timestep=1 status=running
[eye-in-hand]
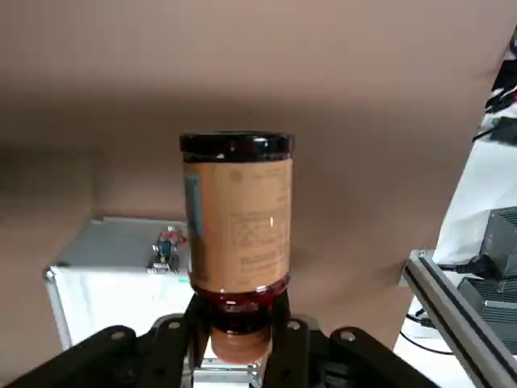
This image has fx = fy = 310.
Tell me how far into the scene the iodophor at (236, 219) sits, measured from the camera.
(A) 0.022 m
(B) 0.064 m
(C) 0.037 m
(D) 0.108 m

(D)

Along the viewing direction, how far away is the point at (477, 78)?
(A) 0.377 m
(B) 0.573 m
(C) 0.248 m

(A)

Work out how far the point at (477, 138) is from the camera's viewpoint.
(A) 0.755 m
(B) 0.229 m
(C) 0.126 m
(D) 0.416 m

(D)

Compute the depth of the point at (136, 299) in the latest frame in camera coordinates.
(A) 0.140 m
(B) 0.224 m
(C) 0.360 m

(C)

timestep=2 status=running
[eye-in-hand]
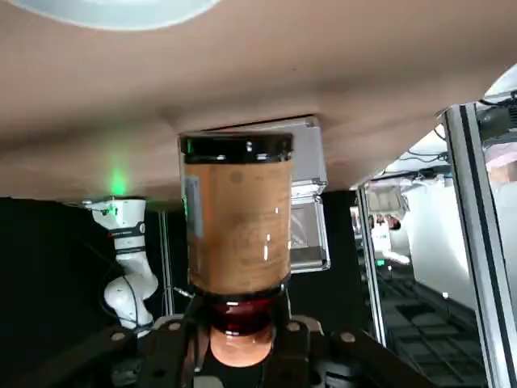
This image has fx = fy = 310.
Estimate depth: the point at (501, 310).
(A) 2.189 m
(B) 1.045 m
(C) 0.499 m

(C)

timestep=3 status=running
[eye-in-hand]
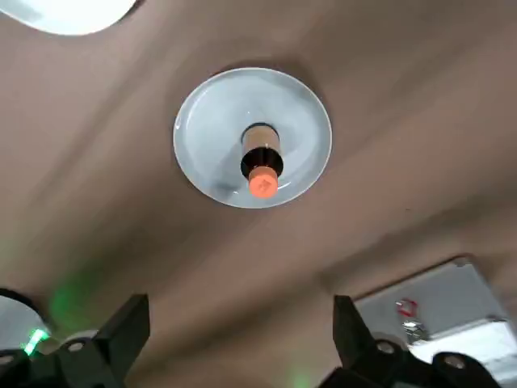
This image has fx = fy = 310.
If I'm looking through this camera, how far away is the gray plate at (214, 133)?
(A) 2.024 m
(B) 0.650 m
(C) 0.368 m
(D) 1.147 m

(C)

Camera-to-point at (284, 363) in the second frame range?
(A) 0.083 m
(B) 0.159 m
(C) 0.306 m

(A)

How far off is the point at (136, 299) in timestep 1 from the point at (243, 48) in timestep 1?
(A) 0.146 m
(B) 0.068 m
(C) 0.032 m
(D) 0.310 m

(D)

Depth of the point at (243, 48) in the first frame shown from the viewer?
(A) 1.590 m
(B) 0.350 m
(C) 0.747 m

(B)

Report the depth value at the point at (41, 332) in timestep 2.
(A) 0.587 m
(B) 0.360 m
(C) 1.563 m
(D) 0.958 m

(D)

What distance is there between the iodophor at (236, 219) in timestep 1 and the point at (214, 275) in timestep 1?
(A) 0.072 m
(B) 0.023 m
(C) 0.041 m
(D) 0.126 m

(B)

